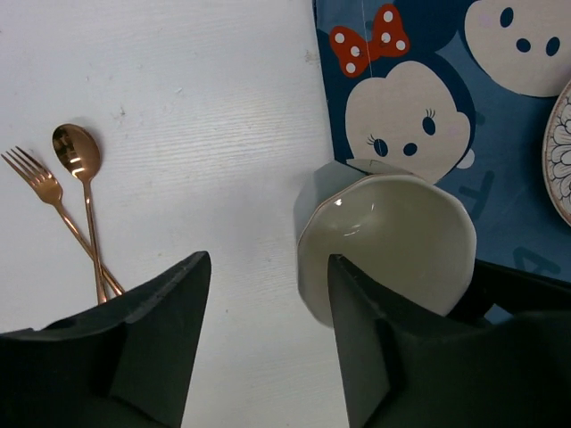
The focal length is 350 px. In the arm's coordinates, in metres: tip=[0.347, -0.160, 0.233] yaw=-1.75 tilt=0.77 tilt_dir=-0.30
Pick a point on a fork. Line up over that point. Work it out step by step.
Fork: at (40, 178)
Spot straight below the gripper: (254, 211)
Gap right in the image ≈ -0.208 m
Gap up in the image ≈ 0.033 m
Image right, in the arm's axes = (cos(yaw), sin(yaw)) = (cos(-1.75), sin(-1.75)) = (-0.178, -0.984)
Image up, in the arm's axes = (-sin(yaw), cos(yaw)) = (0.984, -0.178)
Move = gap right × image right + gap up × image up = -0.208 × (-0.178, -0.984) + 0.033 × (0.984, -0.178) = (0.069, 0.199) m
New position = tip + move = (0.347, -0.160) + (0.069, 0.199) = (0.416, 0.039) m
Distance to move = √(0.069² + 0.199²) = 0.211 m
Lined up to begin with (within 0.02 m)? 0.211 ≥ 0.02, so no
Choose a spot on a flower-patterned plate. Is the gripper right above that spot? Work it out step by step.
Flower-patterned plate: at (551, 147)
Spot straight below the gripper: (254, 211)
Gap right in the image ≈ 0.309 m
Gap up in the image ≈ 0.068 m
Image right, in the arm's axes = (cos(yaw), sin(yaw)) = (cos(-1.75), sin(-1.75)) = (-0.178, -0.984)
Image up, in the arm's axes = (-sin(yaw), cos(yaw)) = (0.984, -0.178)
Move = gap right × image right + gap up × image up = 0.309 × (-0.178, -0.984) + 0.068 × (0.984, -0.178) = (0.012, -0.316) m
New position = tip + move = (0.347, -0.160) + (0.012, -0.316) = (0.359, -0.476) m
Distance to move = √(0.012² + (-0.316)²) = 0.316 m
Lined up (within 0.02 m)? 0.316 ≥ 0.02, so no
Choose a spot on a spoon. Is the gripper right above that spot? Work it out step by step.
Spoon: at (76, 147)
Spot straight below the gripper: (254, 211)
Gap right in the image ≈ -0.163 m
Gap up in the image ≈ 0.062 m
Image right, in the arm's axes = (cos(yaw), sin(yaw)) = (cos(-1.75), sin(-1.75)) = (-0.178, -0.984)
Image up, in the arm's axes = (-sin(yaw), cos(yaw)) = (0.984, -0.178)
Move = gap right × image right + gap up × image up = -0.163 × (-0.178, -0.984) + 0.062 × (0.984, -0.178) = (0.090, 0.149) m
New position = tip + move = (0.347, -0.160) + (0.090, 0.149) = (0.437, -0.011) m
Distance to move = √(0.090² + 0.149²) = 0.174 m
Lined up (within 0.02 m)? 0.174 ≥ 0.02, so no
